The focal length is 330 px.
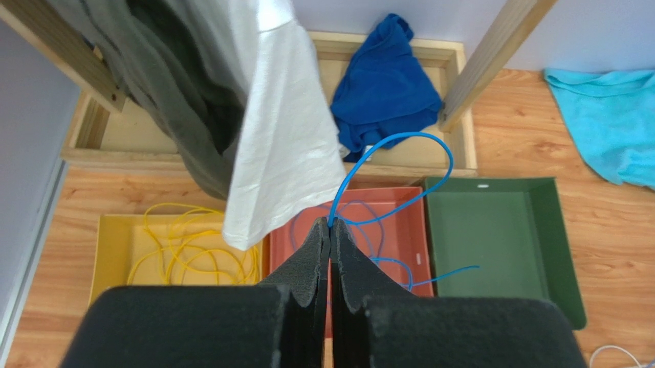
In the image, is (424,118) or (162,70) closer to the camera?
(162,70)

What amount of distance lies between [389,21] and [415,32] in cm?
7.6

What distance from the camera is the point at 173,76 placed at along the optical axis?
18.5 centimetres

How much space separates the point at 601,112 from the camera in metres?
0.557

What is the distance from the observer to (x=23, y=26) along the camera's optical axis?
0.345 meters

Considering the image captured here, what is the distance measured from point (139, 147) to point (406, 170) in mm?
394

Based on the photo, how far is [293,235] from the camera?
0.471 metres

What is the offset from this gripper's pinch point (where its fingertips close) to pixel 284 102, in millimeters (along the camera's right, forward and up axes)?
(-24, 19, 62)

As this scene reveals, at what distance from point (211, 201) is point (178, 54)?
1.061ft

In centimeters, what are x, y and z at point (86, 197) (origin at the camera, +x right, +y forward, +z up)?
(-35.3, 47.3, -1.5)

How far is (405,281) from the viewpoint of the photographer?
1.505 feet

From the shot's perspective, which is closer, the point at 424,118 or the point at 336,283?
the point at 336,283

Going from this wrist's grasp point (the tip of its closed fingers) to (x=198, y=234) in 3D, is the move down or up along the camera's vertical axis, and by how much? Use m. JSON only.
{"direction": "down", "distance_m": 0.048}

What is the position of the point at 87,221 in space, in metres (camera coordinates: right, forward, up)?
(-0.344, 0.462, -0.048)

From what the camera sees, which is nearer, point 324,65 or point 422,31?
point 422,31

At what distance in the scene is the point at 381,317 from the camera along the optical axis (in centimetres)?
3.2

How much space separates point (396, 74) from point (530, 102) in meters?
0.252

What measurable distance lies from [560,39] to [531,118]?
124mm

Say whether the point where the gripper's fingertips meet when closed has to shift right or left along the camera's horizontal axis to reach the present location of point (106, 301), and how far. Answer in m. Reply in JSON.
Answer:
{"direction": "left", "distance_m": 0.022}

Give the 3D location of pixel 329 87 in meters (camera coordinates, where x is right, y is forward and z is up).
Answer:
(-0.005, 0.539, 0.162)

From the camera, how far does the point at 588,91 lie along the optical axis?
1.855ft

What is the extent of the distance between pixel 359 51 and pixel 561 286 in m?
0.443

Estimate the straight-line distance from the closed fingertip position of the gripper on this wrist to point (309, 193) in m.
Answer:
0.156

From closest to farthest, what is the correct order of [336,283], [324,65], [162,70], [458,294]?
[336,283]
[162,70]
[458,294]
[324,65]

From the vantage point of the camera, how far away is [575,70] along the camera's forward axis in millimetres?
573

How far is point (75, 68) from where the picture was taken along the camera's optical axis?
0.414 meters

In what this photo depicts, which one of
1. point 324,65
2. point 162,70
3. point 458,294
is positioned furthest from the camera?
point 324,65
